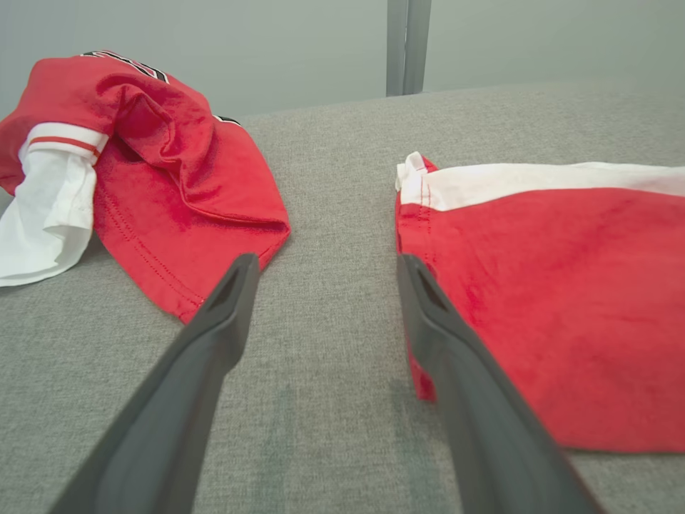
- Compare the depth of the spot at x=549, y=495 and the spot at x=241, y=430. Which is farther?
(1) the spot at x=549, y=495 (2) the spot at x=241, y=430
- 2
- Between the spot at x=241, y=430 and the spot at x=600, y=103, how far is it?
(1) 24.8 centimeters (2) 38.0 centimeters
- 2
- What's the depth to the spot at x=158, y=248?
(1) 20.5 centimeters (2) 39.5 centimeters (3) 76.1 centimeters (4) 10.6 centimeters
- 1
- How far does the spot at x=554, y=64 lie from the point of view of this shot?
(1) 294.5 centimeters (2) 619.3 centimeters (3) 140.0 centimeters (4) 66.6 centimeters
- 4
